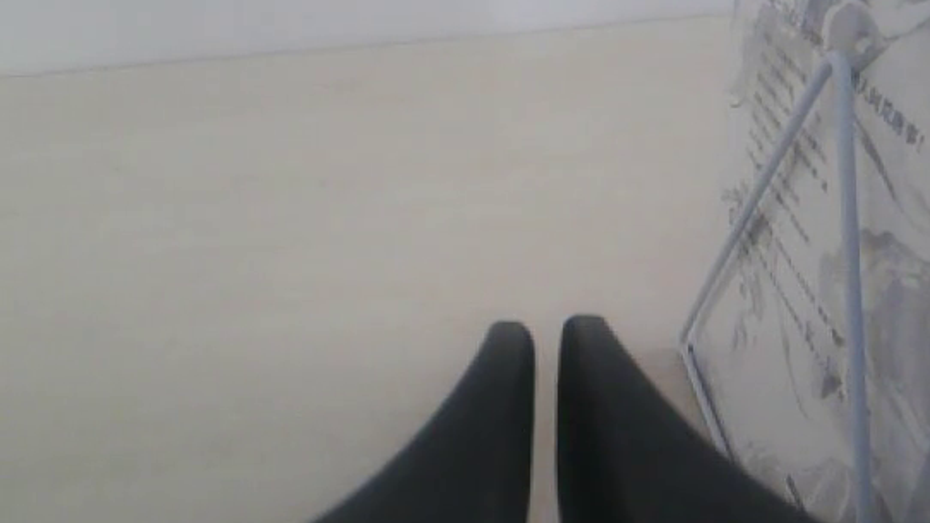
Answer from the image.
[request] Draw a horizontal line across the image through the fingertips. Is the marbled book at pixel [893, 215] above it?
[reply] yes
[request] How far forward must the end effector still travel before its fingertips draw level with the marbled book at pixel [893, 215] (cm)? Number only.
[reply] 8.9
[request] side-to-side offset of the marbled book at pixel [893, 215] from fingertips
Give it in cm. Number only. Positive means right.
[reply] +8.2
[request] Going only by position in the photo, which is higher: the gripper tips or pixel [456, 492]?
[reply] the gripper tips
